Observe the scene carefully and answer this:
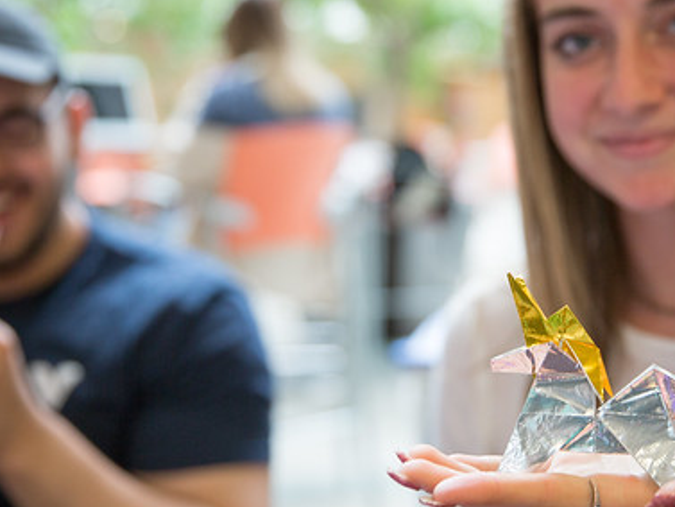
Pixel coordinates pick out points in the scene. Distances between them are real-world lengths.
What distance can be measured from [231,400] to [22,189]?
1.08ft

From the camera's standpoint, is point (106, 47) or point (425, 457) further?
point (106, 47)

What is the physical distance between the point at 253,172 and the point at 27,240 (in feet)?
6.09

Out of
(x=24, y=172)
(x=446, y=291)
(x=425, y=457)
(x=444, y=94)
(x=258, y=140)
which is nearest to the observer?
(x=425, y=457)

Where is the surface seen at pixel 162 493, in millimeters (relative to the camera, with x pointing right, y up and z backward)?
(-167, -230, -1092)

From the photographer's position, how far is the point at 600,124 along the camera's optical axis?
75 centimetres

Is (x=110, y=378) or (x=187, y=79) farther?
(x=187, y=79)

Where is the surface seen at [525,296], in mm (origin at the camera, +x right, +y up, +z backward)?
(82, -19, -479)

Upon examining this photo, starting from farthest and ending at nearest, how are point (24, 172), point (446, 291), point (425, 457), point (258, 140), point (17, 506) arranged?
1. point (446, 291)
2. point (258, 140)
3. point (24, 172)
4. point (17, 506)
5. point (425, 457)

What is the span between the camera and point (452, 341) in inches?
37.9

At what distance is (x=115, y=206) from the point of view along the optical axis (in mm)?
3687

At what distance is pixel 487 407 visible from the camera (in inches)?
35.5

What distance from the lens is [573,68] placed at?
771 millimetres

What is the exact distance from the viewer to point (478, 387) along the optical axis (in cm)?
91

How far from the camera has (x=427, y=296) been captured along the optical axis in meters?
4.48

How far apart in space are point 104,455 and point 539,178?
1.81 feet

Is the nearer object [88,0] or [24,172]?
[24,172]

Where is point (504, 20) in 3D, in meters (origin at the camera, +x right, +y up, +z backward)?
(0.14, 0.19, -0.90)

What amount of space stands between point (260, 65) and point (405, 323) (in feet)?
5.12

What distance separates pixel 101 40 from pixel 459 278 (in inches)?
110

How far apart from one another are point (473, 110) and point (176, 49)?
6.20 feet

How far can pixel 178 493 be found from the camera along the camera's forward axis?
3.60ft

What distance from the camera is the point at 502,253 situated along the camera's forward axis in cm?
429
